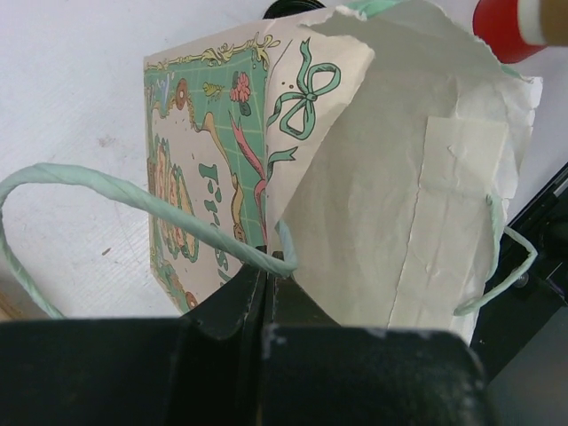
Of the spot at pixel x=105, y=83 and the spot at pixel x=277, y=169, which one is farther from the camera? spot at pixel x=105, y=83
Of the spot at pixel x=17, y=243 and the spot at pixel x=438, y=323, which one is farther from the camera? spot at pixel x=17, y=243
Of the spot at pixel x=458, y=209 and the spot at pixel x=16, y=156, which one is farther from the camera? spot at pixel x=16, y=156
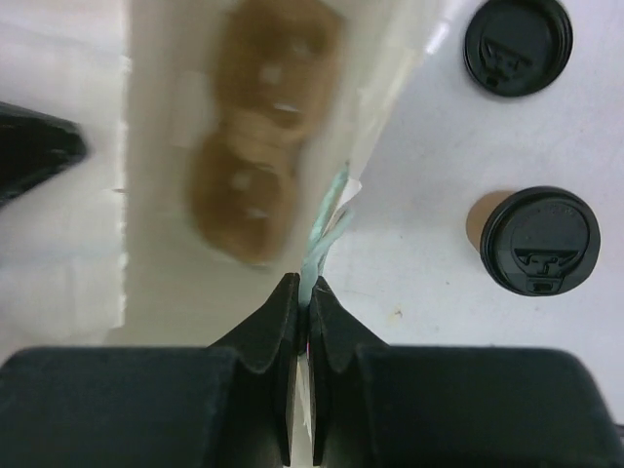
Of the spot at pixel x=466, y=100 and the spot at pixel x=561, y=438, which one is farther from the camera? spot at pixel x=466, y=100
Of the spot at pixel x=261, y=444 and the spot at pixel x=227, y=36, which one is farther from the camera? spot at pixel x=227, y=36
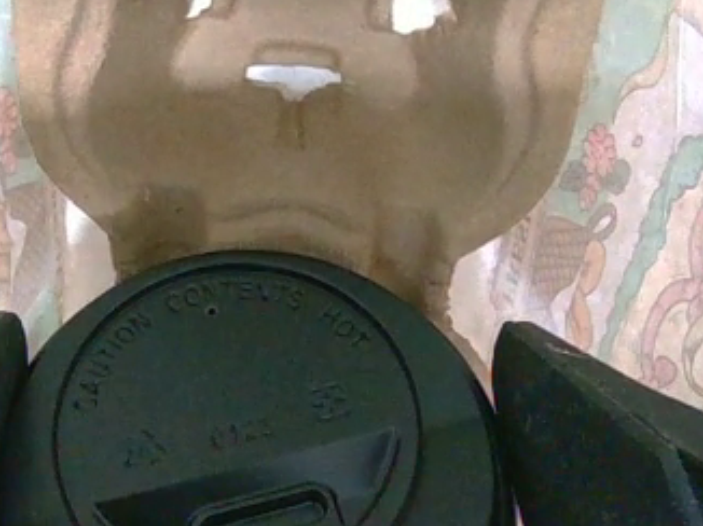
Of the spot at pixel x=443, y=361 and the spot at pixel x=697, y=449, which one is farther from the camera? spot at pixel x=443, y=361
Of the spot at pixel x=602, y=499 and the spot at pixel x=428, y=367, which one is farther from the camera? spot at pixel x=428, y=367
